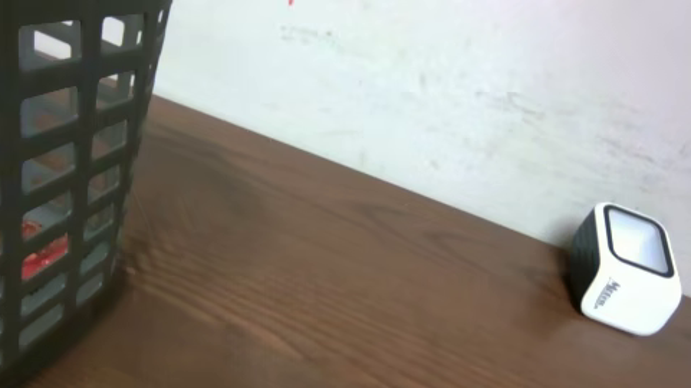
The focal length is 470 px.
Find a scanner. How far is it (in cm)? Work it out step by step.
Pixel: (625, 269)
Endpoints: (568, 247), (681, 292)
Span in the image = √((681 − 568)² + (292 − 247)²) = 122 px
Actual span ≈ 12.4 cm
Distance from the camera = focal length × actual span ÷ span in the image = 470 × 12.4 ÷ 122 = 47.8 cm
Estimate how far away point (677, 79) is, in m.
0.49
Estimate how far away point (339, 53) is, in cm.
55.9
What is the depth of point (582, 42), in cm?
49.4
